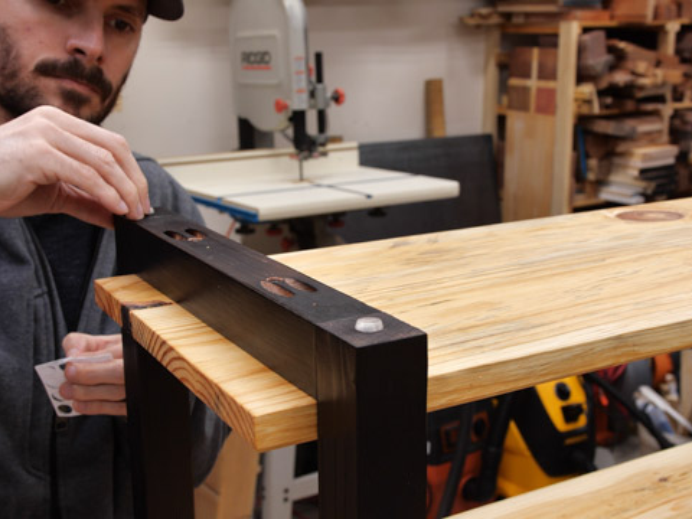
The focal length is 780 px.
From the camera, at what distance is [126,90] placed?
3180mm

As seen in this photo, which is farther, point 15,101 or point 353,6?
point 353,6

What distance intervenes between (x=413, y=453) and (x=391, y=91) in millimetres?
3495

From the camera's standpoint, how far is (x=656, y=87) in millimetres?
3595

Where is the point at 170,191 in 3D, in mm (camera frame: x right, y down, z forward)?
(-294, -115, 1311)

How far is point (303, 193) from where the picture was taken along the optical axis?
2.56 m

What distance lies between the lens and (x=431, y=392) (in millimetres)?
448

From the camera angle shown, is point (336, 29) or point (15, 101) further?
point (336, 29)

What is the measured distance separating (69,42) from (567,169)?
2.85 meters

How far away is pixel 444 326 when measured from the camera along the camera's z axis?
20.7 inches

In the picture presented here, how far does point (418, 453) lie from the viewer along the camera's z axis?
0.45 meters

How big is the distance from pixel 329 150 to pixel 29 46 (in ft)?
6.41

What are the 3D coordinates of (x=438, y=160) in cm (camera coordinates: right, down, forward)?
(43, -46, 363)

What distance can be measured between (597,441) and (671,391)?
47 cm

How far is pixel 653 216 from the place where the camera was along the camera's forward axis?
2.74 ft

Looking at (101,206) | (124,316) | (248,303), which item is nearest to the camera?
(248,303)

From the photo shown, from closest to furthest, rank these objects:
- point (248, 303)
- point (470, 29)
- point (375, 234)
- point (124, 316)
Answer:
point (248, 303)
point (124, 316)
point (375, 234)
point (470, 29)

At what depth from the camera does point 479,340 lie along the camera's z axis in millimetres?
494

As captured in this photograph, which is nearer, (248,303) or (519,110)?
(248,303)

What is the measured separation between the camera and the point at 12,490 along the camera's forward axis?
106 cm

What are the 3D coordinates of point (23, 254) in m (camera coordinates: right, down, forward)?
(-0.45, -0.01, 1.10)

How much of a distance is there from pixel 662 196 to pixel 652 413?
1447mm

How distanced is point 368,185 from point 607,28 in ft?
5.94
